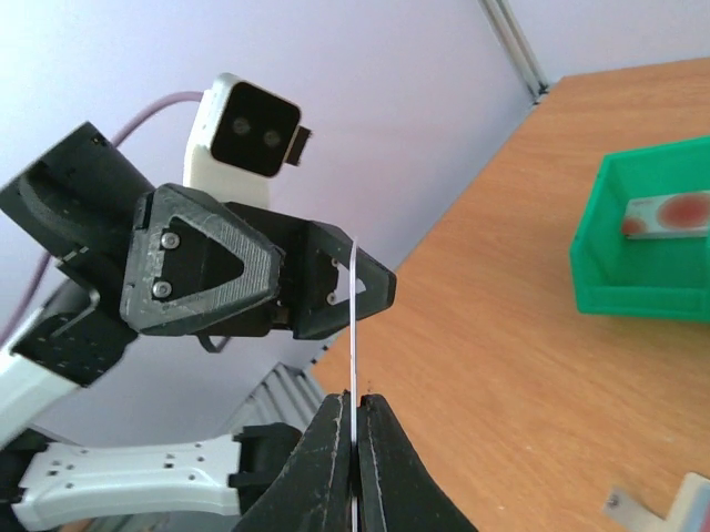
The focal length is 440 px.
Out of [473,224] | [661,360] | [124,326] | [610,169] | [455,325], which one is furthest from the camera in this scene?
[473,224]

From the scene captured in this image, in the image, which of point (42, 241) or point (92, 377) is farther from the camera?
point (92, 377)

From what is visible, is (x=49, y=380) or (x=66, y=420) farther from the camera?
(x=66, y=420)

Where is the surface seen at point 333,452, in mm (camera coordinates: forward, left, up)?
(68, 3, -30)

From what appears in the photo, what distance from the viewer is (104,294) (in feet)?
0.915

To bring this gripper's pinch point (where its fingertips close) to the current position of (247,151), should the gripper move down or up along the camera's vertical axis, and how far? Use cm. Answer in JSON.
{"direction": "up", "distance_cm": 9.2}

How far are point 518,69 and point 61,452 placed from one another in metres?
0.922

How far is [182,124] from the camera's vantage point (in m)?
0.612

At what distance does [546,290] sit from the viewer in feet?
1.710

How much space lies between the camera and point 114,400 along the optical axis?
0.681 m

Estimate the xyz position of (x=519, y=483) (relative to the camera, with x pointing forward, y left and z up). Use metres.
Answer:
(0.402, -0.156, -0.206)

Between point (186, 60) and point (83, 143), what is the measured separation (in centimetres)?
41.7

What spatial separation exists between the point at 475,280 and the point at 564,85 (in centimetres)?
43.6

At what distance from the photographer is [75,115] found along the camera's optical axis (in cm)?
55.4

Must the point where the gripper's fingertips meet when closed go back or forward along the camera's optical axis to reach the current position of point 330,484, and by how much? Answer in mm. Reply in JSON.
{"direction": "back", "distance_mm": 35}

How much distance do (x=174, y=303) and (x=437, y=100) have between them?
28.24 inches

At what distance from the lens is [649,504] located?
0.333m

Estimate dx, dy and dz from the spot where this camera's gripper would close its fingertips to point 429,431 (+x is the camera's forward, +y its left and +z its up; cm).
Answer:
(40.6, -8.9, -16.1)

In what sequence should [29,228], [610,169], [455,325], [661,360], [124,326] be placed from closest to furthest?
1. [29,228]
2. [124,326]
3. [661,360]
4. [610,169]
5. [455,325]

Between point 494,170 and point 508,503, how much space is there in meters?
0.530

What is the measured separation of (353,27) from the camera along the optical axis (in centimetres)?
68.1

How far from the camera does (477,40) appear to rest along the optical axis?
78.5cm

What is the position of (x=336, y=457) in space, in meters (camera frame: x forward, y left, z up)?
(0.067, 0.002, -0.030)

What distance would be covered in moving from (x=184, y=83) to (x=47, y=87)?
0.163 metres

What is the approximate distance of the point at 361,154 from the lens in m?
0.746

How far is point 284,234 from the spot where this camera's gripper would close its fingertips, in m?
0.157
